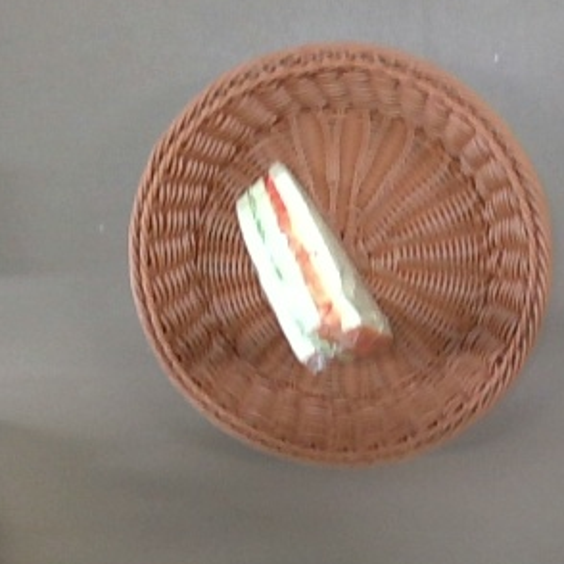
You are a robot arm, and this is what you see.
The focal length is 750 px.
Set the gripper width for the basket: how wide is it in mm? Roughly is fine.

around 292 millimetres

